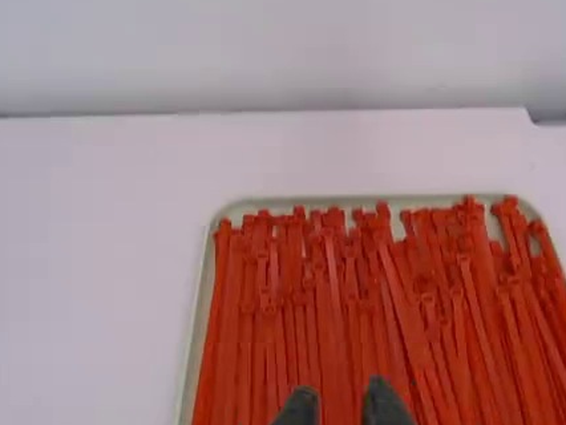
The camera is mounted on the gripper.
Is pixel (403, 423) less than 10 centimetres out from the lens? Reply YES or NO.
Answer: YES
Is pixel (83, 80) less than 100 centimetres out from the lens? Reply YES or NO.
Answer: YES
Is pixel (354, 356) less than 10 centimetres out from the lens? Reply YES or NO.
Answer: NO
Is pixel (15, 43) less than 100 centimetres out from the lens? Reply YES or NO.
Answer: YES
Is pixel (136, 423) less than 14 centimetres out from the lens? Reply YES or NO.
Answer: NO
Is pixel (504, 215) less than 30 centimetres out from the lens? Reply YES or NO.
Answer: NO
Distance of pixel (298, 308) from the lens, in cm?
Answer: 35.1
